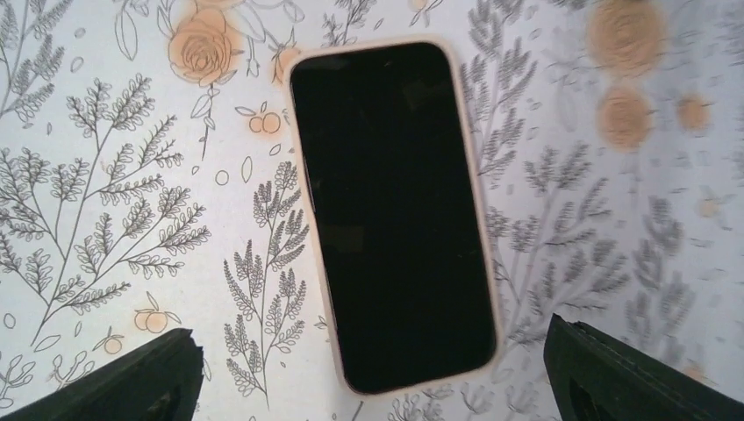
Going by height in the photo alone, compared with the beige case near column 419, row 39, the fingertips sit lower.
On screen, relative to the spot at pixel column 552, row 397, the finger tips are higher.
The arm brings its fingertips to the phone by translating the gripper 0 cm right, 1 cm up and 9 cm forward.
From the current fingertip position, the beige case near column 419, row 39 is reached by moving 2 cm right, 7 cm up and 12 cm forward.
